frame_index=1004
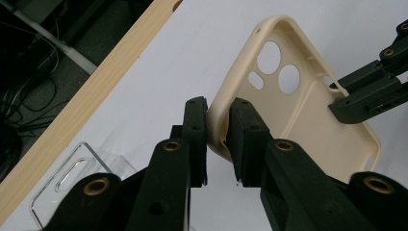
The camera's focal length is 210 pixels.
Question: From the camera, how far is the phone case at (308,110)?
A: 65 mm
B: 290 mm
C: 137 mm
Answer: C

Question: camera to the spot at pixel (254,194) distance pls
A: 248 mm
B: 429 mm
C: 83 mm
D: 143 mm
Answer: A

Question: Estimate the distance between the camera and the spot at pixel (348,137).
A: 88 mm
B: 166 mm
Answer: B

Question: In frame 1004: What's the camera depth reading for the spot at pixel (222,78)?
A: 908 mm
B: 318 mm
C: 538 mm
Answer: B

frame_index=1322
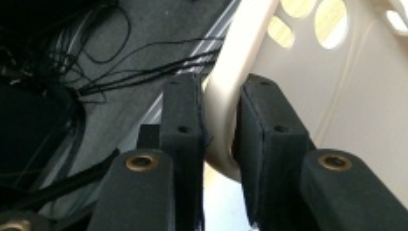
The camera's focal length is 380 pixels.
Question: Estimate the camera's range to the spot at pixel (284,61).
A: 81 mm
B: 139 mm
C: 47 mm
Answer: B

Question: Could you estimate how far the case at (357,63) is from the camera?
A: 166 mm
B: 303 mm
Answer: A

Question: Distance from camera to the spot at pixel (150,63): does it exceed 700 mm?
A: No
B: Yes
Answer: B

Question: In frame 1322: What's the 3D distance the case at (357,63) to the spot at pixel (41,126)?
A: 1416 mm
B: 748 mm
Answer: A

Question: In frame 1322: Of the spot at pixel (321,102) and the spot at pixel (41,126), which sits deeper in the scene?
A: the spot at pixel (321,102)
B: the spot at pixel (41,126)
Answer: B

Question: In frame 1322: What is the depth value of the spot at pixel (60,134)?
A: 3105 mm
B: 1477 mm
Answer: B

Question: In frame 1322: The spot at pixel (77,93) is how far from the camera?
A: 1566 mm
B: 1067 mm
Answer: A

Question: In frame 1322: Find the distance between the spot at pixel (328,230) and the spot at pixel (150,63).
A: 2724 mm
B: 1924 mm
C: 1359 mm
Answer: C

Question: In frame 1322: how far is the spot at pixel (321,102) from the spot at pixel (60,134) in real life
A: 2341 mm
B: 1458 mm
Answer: B

